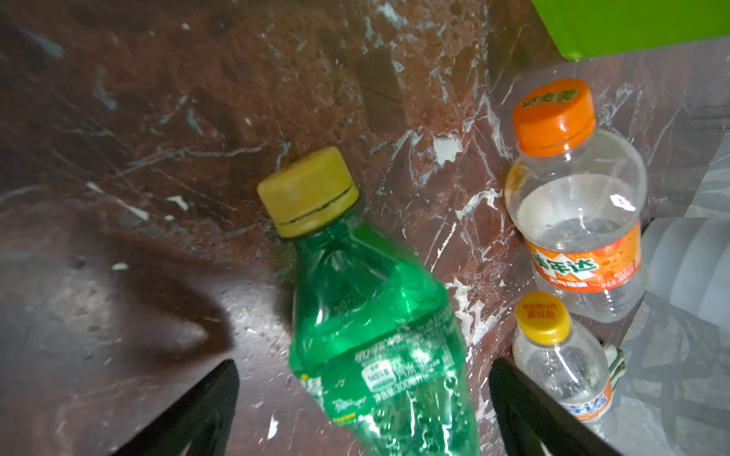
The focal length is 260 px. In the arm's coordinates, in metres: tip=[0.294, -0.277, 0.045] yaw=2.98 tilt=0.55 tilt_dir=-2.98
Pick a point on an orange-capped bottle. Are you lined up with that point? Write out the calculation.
Orange-capped bottle: at (576, 220)
Where the gripper would land: (361, 375)
Error right in the picture ≈ 0.114 m
Error up in the picture ≈ 0.042 m
Picture right, in the arm's axes = (cos(yaw), sin(yaw)) = (cos(2.98), sin(2.98)) = (-0.987, 0.161)
Picture up, in the arm's axes = (-sin(yaw), cos(yaw)) = (-0.161, -0.987)
Move = error right × picture right + error up × picture up = 0.114 × (-0.987, 0.161) + 0.042 × (-0.161, -0.987) = (-0.119, -0.023) m
New position = tip + move = (0.294, -0.277) + (-0.119, -0.023) = (0.175, -0.300) m
Length of the move = √((-0.119)² + (-0.023)²) = 0.121 m
Lined up (within 0.02 m)? 0.121 ≥ 0.02, so no
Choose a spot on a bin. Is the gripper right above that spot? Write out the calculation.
Bin: at (632, 24)
Where the gripper would land: (361, 375)
Error right in the picture ≈ 0.155 m
Error up in the picture ≈ 0.130 m
Picture right, in the arm's axes = (cos(yaw), sin(yaw)) = (cos(2.98), sin(2.98)) = (-0.987, 0.161)
Picture up, in the arm's axes = (-sin(yaw), cos(yaw)) = (-0.161, -0.987)
Move = error right × picture right + error up × picture up = 0.155 × (-0.987, 0.161) + 0.130 × (-0.161, -0.987) = (-0.174, -0.103) m
New position = tip + move = (0.294, -0.277) + (-0.174, -0.103) = (0.120, -0.380) m
Length of the move = √((-0.174)² + (-0.103)²) = 0.202 m
Lined up (within 0.02 m)? 0.202 ≥ 0.02, so no
